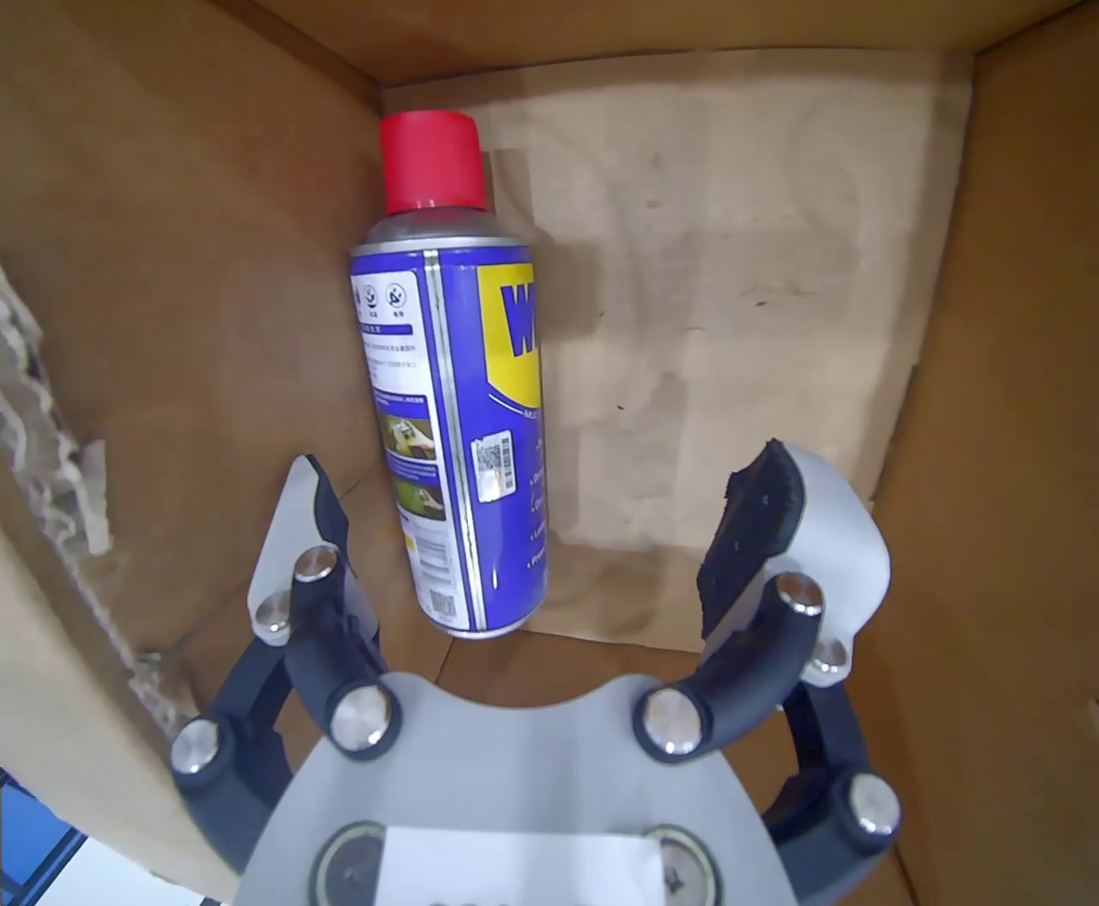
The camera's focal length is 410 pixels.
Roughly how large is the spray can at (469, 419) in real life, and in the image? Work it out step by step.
Physical size ≈ 19.1 cm
Edge pixels: (410, 113), (510, 630)
Size in the image = √((510 − 410)² + (630 − 113)²) = 527 px
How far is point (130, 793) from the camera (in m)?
0.091
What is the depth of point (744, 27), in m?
0.113
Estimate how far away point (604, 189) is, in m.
0.154
